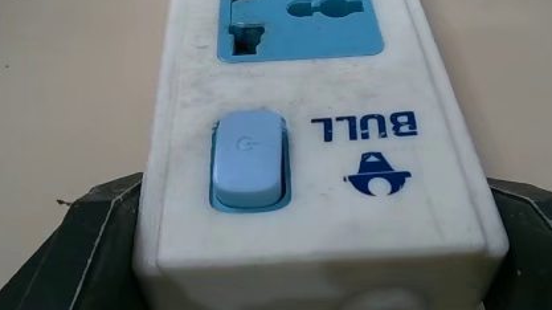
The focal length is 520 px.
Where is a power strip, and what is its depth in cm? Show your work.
Position in the image: (310, 74)
Endpoints: (151, 144), (433, 40)
Size in pixels = √((433 - 151)² + (144 - 40)²) = 301 px
Actual size ≈ 5.5 cm
Depth = focal length × actual size / size in pixels = 520 × 5.5 / 301 = 9.5 cm
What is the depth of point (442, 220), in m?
0.074
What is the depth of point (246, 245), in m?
0.072
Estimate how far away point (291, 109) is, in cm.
8.9
